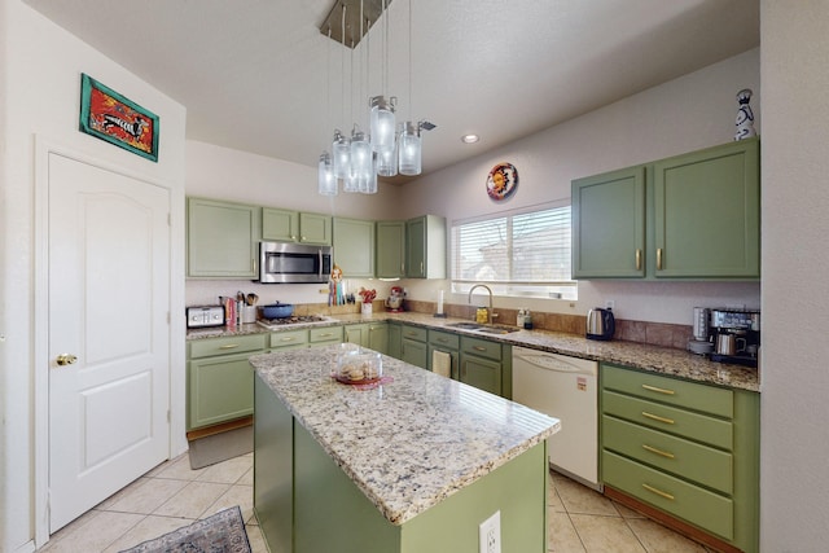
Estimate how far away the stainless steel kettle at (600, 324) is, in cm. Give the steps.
Edges: (600, 307), (600, 340)
Real size ~ 25.7 cm
Size in pixels = 340 - 307 = 33 px
Focal length ~ 330 px
Distance from the camera = focal length * real size / size in pixels = 330 * 25.7 / 33 = 257.0 cm
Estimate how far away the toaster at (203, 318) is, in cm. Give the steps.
Edges: (186, 318), (224, 315)
Real size ~ 37.2 cm
Size in pixels = sqrt((224 - 186)**2 + (318 - 315)**2) = 38 px
Distance from the camera = focal length * real size / size in pixels = 330 * 37.2 / 38 = 323.1 cm
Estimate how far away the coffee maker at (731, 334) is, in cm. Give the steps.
Edges: (735, 308), (735, 363)
Real size ~ 31.1 cm
Size in pixels = 363 - 308 = 55 px
Distance from the camera = focal length * real size / size in pixels = 330 * 31.1 / 55 = 186.6 cm
